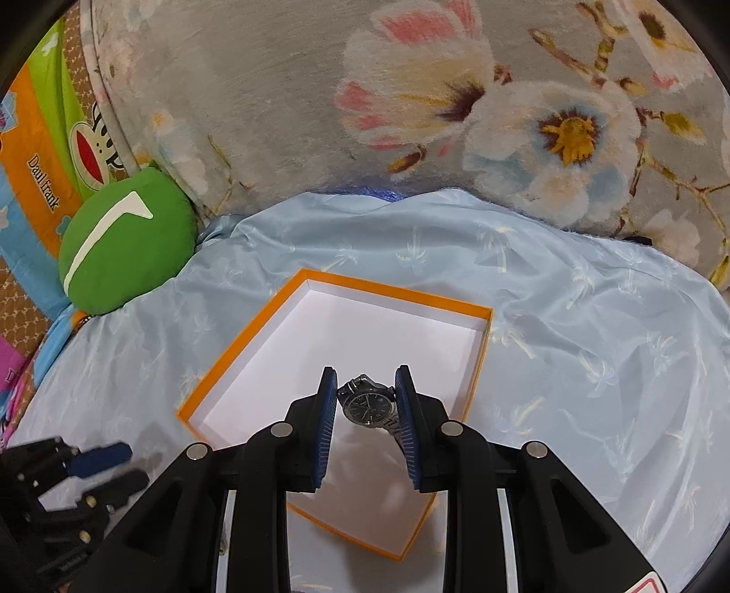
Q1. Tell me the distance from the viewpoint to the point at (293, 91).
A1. 10 in

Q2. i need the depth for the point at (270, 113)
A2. 11 in

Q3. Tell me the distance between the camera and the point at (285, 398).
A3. 9 in

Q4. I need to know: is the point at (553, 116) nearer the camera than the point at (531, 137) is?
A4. yes

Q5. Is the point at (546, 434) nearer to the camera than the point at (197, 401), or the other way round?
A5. the point at (546, 434)

